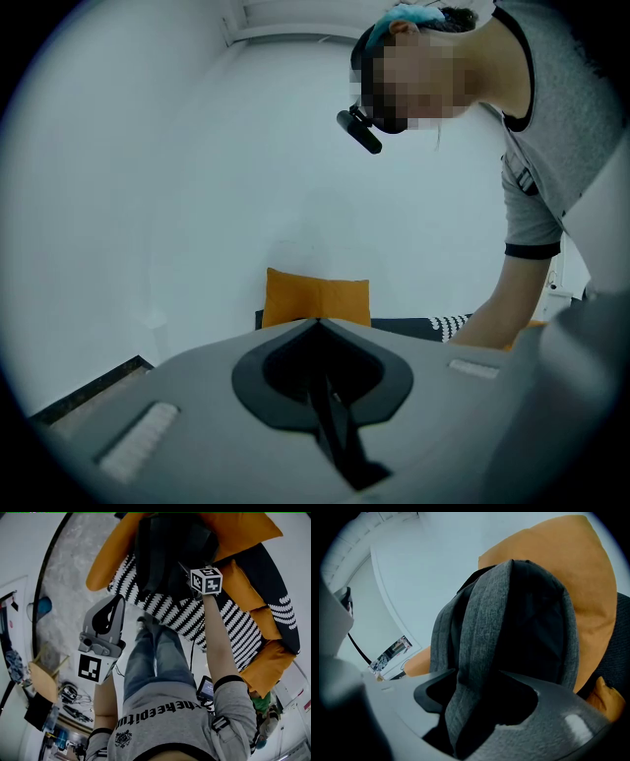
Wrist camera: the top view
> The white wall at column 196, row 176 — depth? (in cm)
55.7 centimetres
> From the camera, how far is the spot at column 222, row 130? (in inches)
22.3 inches
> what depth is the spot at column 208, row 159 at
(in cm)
56.4 centimetres
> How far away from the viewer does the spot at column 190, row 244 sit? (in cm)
55.2 centimetres
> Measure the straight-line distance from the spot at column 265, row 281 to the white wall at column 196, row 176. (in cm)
60.4 centimetres
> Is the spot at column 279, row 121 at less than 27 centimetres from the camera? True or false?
false
